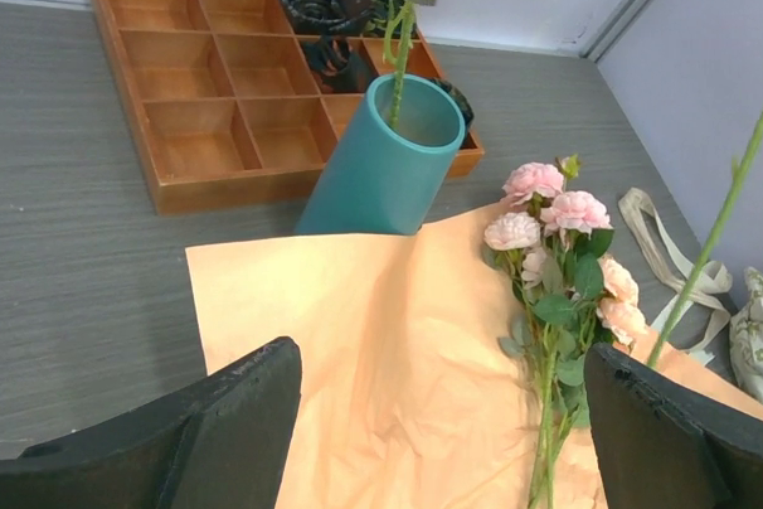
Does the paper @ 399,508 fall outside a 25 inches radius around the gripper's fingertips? No
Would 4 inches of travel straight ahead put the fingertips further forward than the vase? No
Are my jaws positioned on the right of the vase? Yes
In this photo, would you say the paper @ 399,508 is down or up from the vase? down
